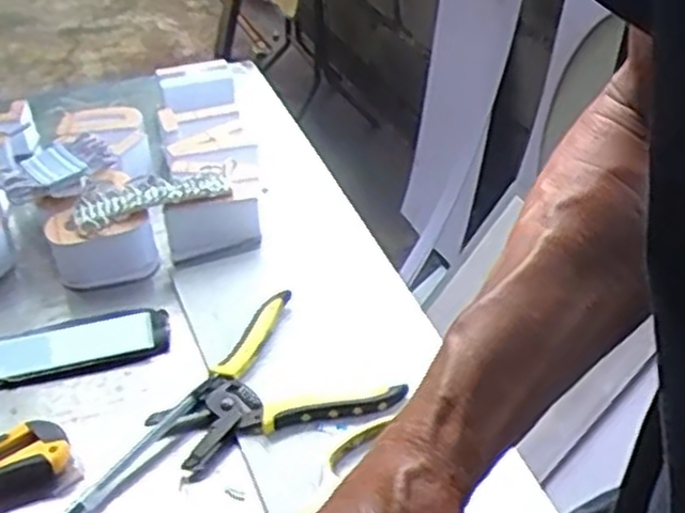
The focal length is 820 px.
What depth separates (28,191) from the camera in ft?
2.352

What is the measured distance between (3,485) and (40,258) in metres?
0.239

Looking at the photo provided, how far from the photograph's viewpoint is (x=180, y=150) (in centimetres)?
79.0

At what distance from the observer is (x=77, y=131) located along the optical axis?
2.653ft

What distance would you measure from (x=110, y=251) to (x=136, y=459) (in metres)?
0.211

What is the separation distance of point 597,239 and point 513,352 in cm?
7.2

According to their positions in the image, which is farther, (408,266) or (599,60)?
(408,266)

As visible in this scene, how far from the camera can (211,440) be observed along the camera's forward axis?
0.538m

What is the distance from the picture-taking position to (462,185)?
5.992 ft

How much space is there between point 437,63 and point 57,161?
4.766ft

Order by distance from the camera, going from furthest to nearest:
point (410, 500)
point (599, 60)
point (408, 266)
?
point (408, 266)
point (599, 60)
point (410, 500)

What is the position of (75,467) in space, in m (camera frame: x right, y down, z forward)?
(-0.174, 0.137, 0.533)

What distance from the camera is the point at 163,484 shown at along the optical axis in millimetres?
527

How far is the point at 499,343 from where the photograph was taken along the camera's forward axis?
320mm

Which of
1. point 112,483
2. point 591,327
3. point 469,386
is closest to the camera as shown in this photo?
point 469,386

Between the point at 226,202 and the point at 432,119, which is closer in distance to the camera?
the point at 226,202

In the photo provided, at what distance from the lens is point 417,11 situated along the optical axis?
2204 mm

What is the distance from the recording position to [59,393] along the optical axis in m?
0.591

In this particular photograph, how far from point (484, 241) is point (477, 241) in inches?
0.54

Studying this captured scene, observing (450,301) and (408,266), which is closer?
(450,301)

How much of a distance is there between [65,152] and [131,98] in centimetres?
23.9

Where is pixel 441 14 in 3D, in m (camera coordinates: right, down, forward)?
(0.247, -0.605, 2.050)

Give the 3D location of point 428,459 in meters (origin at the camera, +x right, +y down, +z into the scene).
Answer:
(0.029, 0.069, 0.281)
